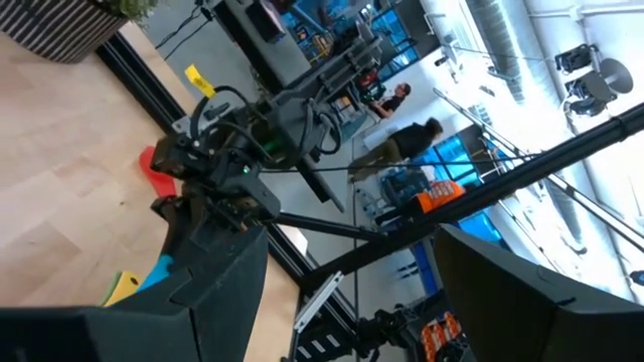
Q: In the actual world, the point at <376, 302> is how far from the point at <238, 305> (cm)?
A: The distance from the point at <376, 302> to the point at <238, 305> is 362.0 cm.
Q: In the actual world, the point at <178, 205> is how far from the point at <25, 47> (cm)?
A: The distance from the point at <178, 205> to the point at <25, 47> is 32.5 cm.
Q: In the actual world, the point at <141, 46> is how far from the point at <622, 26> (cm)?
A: The distance from the point at <141, 46> to the point at <622, 26> is 355.4 cm.
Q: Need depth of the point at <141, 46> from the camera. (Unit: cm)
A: The point at <141, 46> lies at roughly 65.7 cm from the camera.
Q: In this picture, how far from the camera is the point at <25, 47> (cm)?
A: The camera is separated from the point at <25, 47> by 43.4 cm.
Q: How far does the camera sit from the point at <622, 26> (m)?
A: The depth of the point at <622, 26> is 2.621 m.
